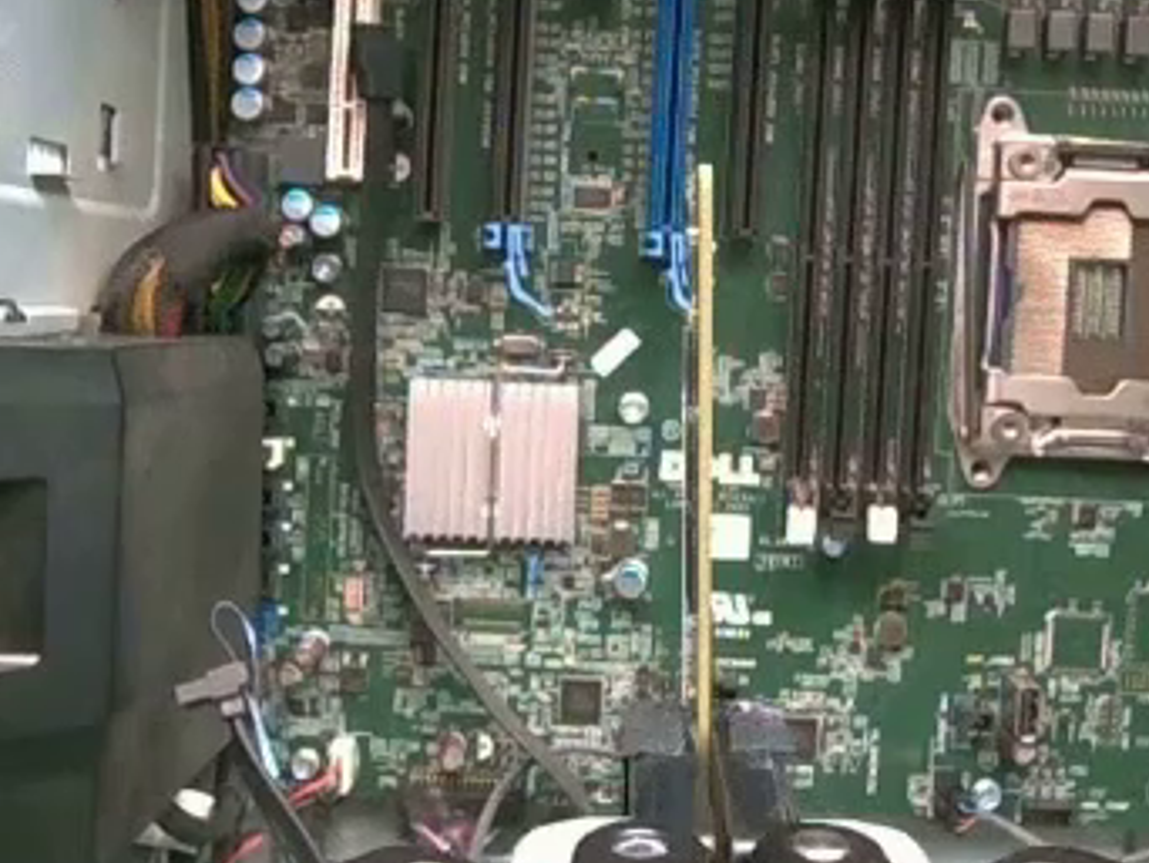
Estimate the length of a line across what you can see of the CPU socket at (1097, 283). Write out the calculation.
True size ~ 8.3 cm
Edge pixels: (1091, 458), (1102, 142)
Apparent size = sqrt((1102 - 1091)**2 + (458 - 142)**2) = 316 px
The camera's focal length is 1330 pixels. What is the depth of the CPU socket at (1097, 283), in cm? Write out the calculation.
Depth = focal length * true size / apparent size = 1330 * 8.3 / 316 = 34.9 cm
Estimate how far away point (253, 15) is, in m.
0.340
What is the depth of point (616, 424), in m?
0.350
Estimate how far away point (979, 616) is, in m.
0.354
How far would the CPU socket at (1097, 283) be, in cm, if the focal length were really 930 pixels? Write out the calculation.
Depth = focal length * true size / apparent size = 930 * 8.3 / 316 = 24.4 cm
